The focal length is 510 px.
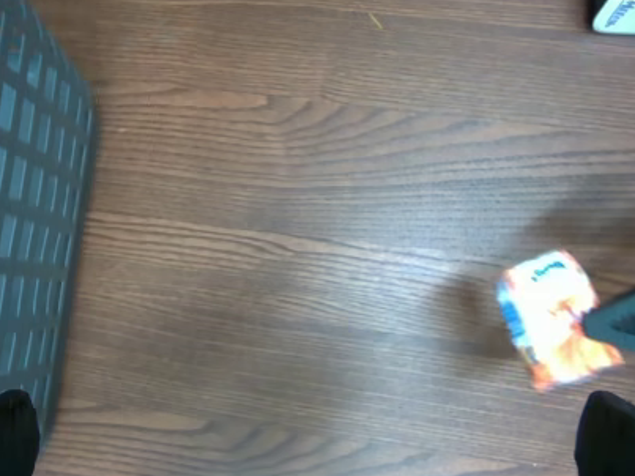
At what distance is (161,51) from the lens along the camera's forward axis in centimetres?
46.6

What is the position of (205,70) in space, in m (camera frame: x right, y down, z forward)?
(-0.102, -0.153, 0.463)

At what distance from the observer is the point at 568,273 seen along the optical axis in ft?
1.076

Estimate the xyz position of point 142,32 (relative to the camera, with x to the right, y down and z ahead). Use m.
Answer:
(-0.163, -0.191, 0.469)

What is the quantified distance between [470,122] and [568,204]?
0.108 m

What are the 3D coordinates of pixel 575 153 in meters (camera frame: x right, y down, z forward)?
(0.223, -0.073, 0.448)

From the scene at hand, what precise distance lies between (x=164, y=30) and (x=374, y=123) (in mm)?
213

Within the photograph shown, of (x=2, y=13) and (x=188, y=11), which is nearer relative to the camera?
(x=2, y=13)

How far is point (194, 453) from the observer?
1.377ft

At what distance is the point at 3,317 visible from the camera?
0.318 metres

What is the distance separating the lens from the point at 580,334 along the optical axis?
31.1 cm

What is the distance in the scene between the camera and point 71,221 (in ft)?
1.348

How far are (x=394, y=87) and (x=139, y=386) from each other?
34.2cm

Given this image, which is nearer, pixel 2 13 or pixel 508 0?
pixel 2 13

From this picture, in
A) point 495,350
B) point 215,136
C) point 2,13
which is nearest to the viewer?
point 2,13

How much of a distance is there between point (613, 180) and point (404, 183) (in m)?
0.179

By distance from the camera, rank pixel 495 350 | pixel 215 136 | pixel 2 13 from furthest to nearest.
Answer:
pixel 215 136
pixel 495 350
pixel 2 13

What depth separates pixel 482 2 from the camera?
46.7 centimetres

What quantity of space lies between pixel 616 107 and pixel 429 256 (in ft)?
0.693

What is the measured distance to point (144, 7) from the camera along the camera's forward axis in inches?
18.59

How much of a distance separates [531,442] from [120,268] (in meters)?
0.373

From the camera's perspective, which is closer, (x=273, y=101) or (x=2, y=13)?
(x=2, y=13)

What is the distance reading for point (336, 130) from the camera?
0.454 metres
